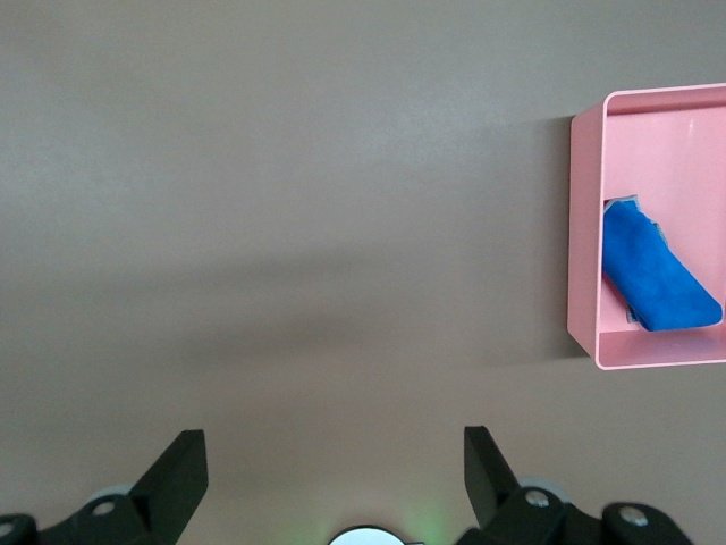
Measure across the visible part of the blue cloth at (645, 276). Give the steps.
True span ≈ 7.7 cm
Endpoints: (623, 294), (673, 255)
Span in pixels = sqrt((673 - 623)^2 + (294 - 255)^2) = 63 px
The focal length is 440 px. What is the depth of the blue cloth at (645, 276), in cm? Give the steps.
Distance from the camera = focal length * true span / span in pixels = 440 * 7.7 / 63 = 53.8 cm
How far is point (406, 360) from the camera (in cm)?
63.9
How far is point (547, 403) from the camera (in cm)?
64.9
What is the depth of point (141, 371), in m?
0.650
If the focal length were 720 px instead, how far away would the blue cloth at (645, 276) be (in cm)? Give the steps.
Distance from the camera = focal length * true span / span in pixels = 720 * 7.7 / 63 = 88.0 cm
